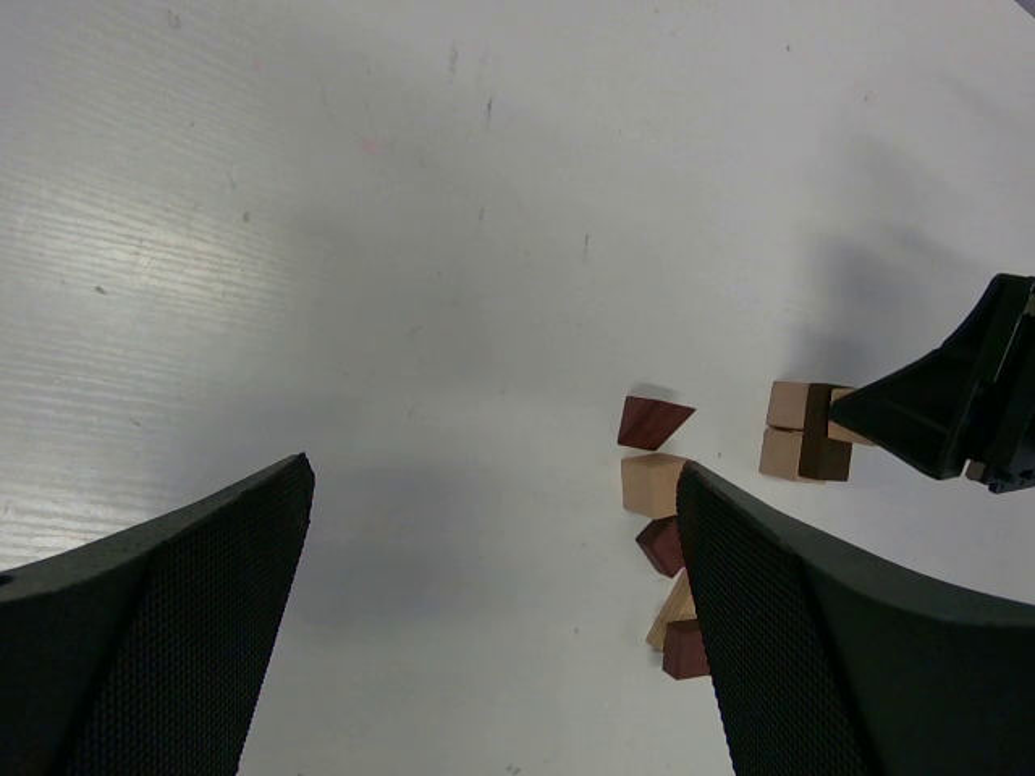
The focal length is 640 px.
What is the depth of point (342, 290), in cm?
29.5
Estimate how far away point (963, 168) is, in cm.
50.0
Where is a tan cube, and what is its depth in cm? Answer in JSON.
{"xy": [649, 476], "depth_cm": 34.9}
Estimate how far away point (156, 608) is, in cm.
8.6
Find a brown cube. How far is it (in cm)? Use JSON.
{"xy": [684, 662], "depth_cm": 36.7}
